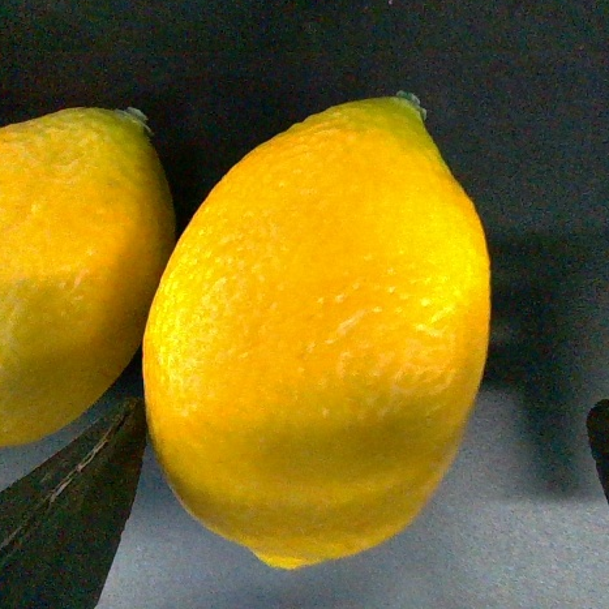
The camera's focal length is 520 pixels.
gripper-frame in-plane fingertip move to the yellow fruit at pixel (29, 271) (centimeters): left 6.0 / up 2.8
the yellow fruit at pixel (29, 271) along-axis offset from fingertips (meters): 0.007
